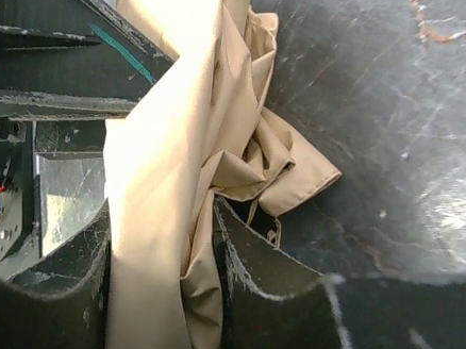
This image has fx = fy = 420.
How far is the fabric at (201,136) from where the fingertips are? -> 4.4 centimeters
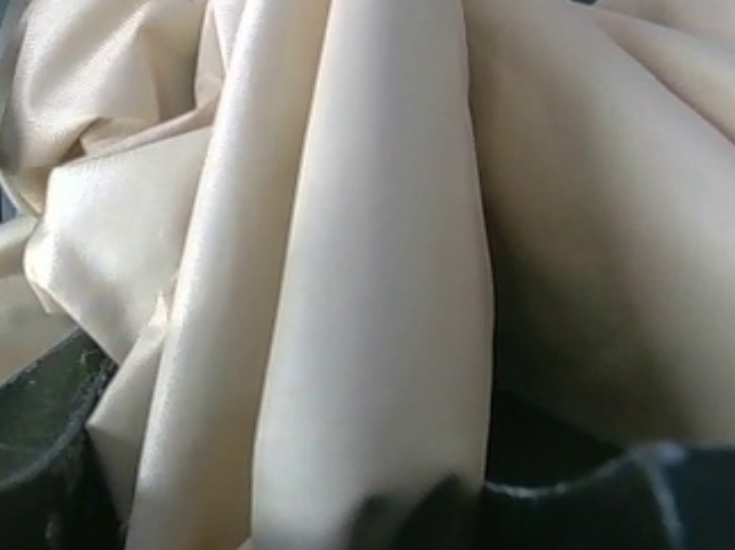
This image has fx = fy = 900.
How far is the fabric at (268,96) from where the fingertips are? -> 7.4 centimeters
